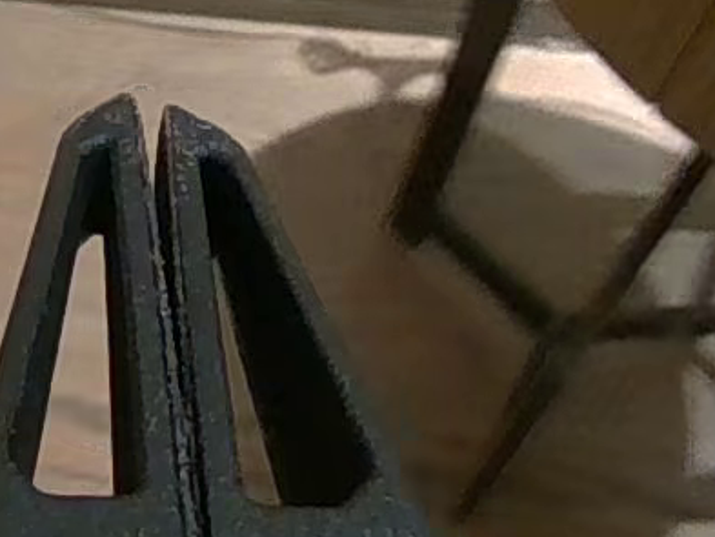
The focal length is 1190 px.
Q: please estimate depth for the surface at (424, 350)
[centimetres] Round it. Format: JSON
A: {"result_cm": 93}
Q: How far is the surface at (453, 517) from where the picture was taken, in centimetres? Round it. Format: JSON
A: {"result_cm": 87}
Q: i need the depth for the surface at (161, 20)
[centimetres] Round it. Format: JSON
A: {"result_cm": 107}
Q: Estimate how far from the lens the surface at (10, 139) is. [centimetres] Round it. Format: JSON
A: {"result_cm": 98}
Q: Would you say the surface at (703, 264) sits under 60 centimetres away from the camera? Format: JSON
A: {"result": false}
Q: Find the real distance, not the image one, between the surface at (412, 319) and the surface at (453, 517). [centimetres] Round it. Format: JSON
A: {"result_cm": 15}
